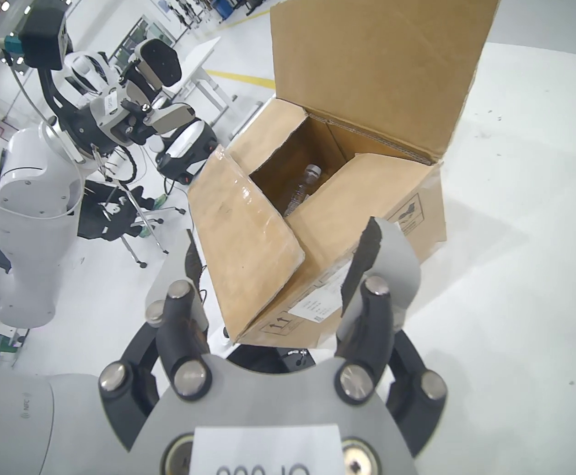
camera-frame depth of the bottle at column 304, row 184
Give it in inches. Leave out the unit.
16
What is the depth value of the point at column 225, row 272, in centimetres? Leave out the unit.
25
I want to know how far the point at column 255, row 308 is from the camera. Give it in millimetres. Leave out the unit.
206
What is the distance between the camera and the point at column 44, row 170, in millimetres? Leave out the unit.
238
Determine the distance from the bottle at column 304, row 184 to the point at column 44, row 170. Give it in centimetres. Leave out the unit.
37
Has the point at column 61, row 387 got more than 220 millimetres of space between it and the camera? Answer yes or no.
Yes.
